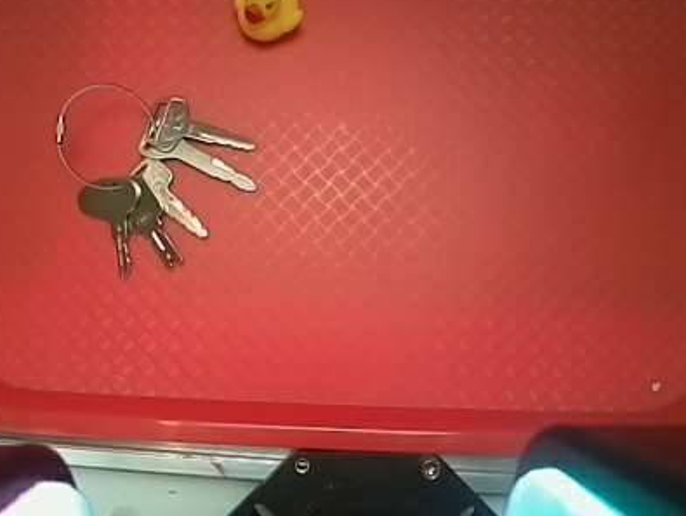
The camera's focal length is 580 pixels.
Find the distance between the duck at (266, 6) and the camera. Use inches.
10.8

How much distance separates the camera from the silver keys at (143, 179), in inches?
11.1

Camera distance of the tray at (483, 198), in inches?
11.6

